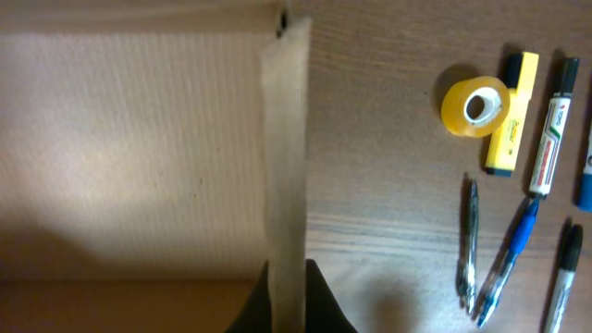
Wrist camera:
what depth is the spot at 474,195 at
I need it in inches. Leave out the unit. 11.6
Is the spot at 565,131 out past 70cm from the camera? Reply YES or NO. NO.
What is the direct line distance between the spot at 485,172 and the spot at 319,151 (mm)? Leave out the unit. 173
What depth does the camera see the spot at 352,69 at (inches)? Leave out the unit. 10.7
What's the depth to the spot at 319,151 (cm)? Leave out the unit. 27.6
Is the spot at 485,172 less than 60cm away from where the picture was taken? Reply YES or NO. YES.
